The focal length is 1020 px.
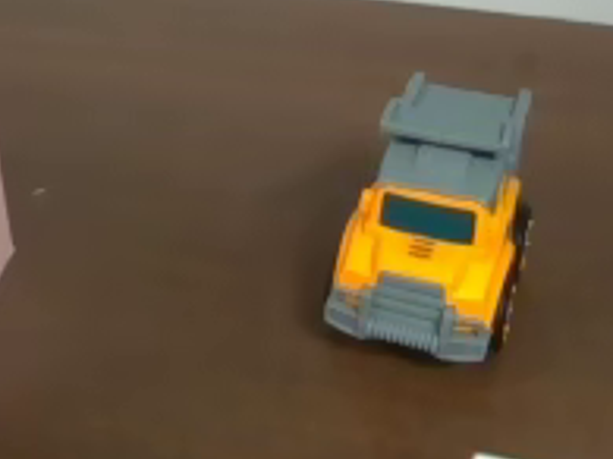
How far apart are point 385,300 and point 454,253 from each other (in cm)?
2.8

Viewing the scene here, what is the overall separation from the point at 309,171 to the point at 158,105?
0.307 ft

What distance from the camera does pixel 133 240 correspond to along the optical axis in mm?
413

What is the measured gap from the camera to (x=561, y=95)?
20.66 inches

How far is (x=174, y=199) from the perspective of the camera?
1.433 ft

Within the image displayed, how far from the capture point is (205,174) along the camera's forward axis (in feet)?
1.488

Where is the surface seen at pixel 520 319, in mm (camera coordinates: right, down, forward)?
(80, 33, 382)

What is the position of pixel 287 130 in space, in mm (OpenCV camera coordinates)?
(-9, -48, 487)

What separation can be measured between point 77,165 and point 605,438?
252 millimetres

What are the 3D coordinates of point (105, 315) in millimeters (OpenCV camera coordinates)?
(-73, 31, 375)

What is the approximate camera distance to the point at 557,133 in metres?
0.494

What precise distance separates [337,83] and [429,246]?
202 millimetres

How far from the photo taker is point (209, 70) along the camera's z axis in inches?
20.95

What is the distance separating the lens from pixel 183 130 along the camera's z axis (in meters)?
0.483

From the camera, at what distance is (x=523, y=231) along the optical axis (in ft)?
1.292

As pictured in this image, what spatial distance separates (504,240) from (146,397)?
5.20 inches

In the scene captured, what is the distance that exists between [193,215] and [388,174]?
10.9cm

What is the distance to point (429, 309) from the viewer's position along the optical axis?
1.108 ft
